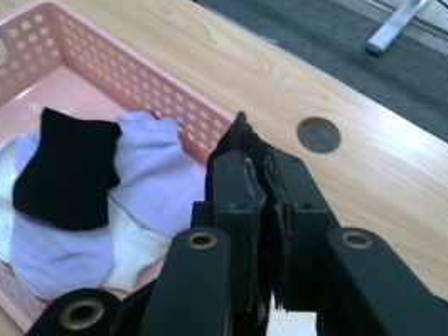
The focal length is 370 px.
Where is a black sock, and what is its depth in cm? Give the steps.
Pixel: (66, 179)
Edges: (30, 158), (116, 183)
Size in pixels = √((116 - 30)² + (183 - 158)²) = 90 px
True size ≈ 8.1 cm
Depth = focal length · true size / size in pixels = 370 · 8.1 / 90 = 33.3 cm
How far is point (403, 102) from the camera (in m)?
1.221
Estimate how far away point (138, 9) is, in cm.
49.4
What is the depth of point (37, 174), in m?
0.320
